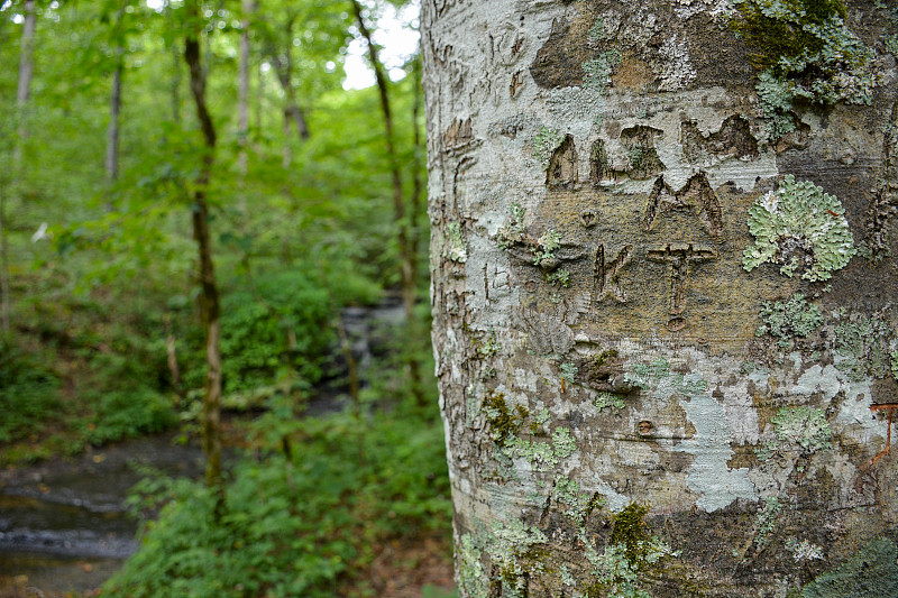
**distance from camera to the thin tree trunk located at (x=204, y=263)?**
Maybe 139.2 inches.

